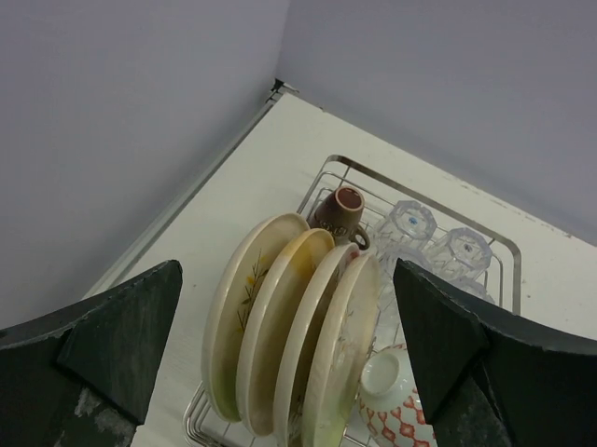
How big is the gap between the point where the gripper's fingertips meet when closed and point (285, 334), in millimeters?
167

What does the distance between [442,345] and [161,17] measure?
407mm

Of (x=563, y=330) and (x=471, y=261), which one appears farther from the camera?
(x=563, y=330)

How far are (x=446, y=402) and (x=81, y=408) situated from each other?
0.090 metres

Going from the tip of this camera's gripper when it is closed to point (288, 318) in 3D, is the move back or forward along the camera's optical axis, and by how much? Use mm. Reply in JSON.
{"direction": "forward", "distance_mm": 157}

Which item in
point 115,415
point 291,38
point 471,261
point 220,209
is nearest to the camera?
point 115,415

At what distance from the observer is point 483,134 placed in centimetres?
69.7

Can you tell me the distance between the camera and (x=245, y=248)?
29.6 centimetres

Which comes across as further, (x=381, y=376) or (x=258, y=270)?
(x=381, y=376)

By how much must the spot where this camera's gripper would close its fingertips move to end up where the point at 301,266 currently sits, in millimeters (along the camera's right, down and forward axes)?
(6, 12, 181)

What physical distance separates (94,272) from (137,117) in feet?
0.694

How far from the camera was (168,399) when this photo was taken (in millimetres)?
394

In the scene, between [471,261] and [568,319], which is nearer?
[471,261]

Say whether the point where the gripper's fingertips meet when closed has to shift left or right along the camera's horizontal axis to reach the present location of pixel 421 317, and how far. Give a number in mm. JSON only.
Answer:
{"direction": "right", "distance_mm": 45}

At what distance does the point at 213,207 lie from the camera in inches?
21.90

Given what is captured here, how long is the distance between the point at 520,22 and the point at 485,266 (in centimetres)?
38.3

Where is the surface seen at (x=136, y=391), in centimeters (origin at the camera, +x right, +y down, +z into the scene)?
(-5.0, 5.0, 10.8)

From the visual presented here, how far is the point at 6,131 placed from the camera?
10.60 inches

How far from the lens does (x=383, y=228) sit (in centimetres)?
50.3

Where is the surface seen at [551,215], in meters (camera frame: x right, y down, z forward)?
(0.518, -0.022, 0.754)

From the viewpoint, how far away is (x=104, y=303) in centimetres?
9.7

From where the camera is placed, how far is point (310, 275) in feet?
1.123

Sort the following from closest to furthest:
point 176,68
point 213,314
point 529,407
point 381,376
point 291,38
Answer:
1. point 529,407
2. point 213,314
3. point 381,376
4. point 176,68
5. point 291,38

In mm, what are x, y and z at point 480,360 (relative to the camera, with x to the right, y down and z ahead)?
(38, 29, 78)

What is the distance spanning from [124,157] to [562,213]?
82.1cm

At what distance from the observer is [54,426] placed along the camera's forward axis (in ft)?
0.241

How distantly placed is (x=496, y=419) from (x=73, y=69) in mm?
363
